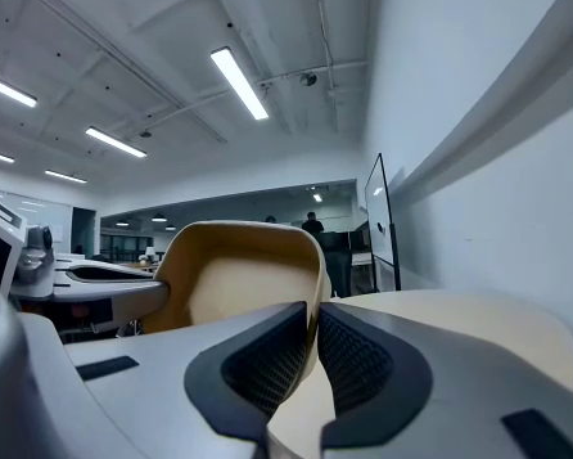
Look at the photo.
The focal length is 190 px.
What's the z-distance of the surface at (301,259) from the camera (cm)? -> 16.4 cm
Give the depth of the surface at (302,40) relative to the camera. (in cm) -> 162.0 cm
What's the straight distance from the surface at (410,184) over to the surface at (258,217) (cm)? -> 506.7 cm
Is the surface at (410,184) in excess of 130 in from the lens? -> no
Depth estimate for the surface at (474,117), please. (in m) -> 0.459 m
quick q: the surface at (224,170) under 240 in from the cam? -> yes
